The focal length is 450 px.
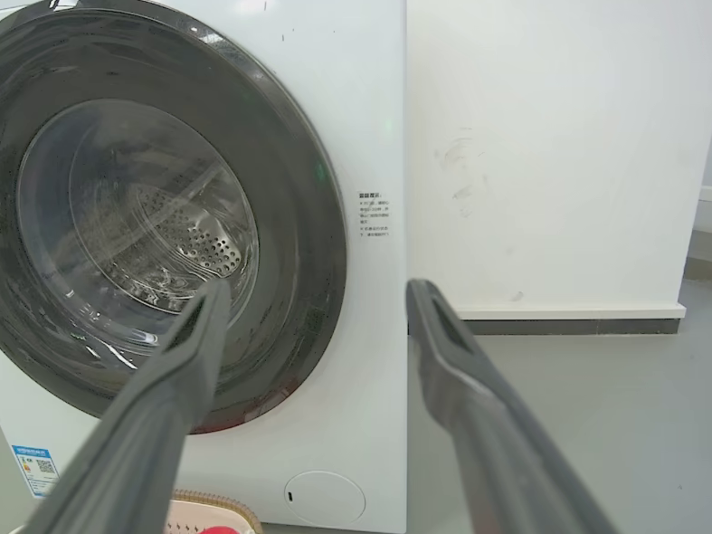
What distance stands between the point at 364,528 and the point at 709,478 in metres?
0.56

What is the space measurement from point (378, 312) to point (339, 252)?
105 millimetres

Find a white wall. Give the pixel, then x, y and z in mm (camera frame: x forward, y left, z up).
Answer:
[549, 128], at (980, -402, 292)

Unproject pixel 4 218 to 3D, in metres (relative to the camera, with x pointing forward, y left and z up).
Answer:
(0.484, 0.415, 0.058)

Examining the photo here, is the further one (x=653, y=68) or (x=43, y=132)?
(x=653, y=68)

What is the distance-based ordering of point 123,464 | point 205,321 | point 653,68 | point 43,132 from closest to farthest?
1. point 123,464
2. point 205,321
3. point 43,132
4. point 653,68

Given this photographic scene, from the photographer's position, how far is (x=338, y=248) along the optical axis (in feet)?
1.39

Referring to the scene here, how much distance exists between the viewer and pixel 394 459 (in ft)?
1.92

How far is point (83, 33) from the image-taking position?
1.236 feet

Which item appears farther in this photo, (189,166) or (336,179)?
(189,166)

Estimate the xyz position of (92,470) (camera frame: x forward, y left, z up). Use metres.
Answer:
(0.061, 0.038, -0.030)

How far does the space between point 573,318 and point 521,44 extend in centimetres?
64.5

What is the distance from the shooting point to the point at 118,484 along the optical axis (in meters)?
0.06

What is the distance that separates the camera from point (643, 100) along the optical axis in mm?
944

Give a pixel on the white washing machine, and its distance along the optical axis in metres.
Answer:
[368, 128], 0.425 metres

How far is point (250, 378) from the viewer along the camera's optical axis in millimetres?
494

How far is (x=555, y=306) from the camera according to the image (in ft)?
3.77

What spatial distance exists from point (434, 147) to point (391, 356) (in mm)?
631

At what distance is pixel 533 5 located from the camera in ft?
2.92
